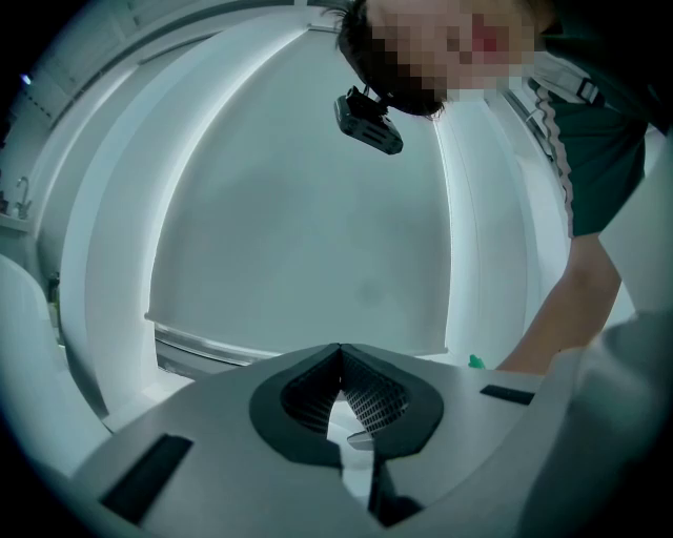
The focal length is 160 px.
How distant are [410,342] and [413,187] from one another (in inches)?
15.32

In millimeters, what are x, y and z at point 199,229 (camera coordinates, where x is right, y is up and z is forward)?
(-305, 88, 278)

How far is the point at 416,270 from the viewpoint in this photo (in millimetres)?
349

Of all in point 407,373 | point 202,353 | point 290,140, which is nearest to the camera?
point 407,373

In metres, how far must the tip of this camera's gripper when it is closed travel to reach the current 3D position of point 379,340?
0.248

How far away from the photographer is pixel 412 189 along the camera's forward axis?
1.206 feet

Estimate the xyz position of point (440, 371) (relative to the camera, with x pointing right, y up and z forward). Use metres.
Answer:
(0.050, -0.051, 0.063)

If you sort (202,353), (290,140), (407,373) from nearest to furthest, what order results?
(407,373) < (202,353) < (290,140)

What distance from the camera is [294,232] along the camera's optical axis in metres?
0.314

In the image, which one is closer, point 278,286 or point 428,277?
point 278,286

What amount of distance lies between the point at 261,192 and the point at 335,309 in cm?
29.7

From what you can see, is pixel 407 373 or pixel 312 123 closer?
pixel 407 373

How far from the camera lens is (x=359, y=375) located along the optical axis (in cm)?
8.3

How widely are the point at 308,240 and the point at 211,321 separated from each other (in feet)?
0.873

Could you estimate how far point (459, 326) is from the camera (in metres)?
0.318

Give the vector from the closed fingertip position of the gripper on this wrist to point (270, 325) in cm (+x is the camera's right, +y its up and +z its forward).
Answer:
(-14.1, -5.7, 18.1)

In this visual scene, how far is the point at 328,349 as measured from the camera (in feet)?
0.318

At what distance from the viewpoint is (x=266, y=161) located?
0.313 m

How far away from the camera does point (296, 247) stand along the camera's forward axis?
31.2 centimetres

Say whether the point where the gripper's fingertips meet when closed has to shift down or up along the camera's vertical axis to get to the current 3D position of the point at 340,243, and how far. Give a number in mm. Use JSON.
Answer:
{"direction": "up", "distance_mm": 108}

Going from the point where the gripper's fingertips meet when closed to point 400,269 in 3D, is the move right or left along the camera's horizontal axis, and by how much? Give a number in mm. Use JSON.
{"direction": "right", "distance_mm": 130}

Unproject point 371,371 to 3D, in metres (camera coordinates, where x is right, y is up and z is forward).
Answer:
(0.017, -0.053, 0.074)

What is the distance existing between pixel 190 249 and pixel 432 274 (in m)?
0.561

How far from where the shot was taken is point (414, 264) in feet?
1.146

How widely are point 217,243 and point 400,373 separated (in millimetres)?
374

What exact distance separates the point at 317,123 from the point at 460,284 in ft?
1.856

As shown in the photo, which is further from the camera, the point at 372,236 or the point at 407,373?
the point at 372,236
